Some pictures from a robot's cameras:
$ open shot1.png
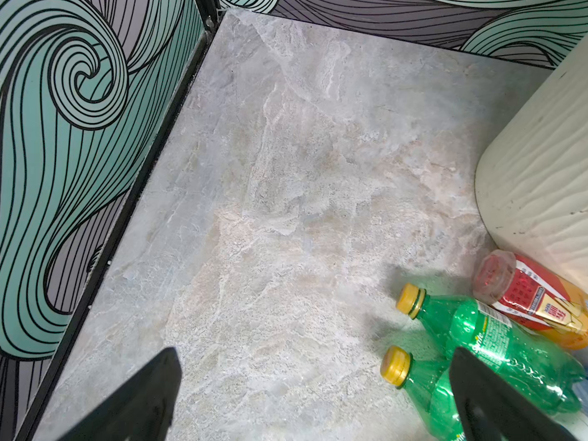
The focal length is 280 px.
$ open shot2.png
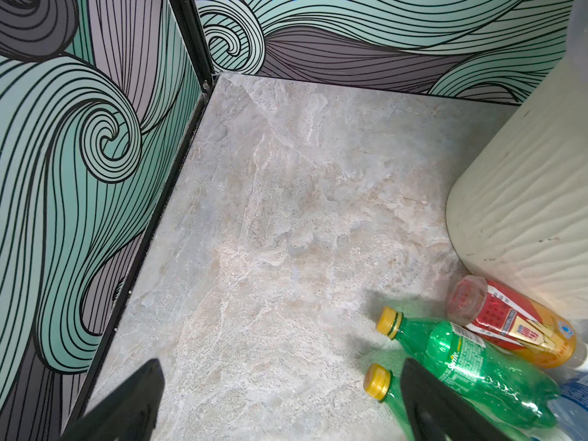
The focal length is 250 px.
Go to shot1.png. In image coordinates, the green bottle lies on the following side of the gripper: right.
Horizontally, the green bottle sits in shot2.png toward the right.
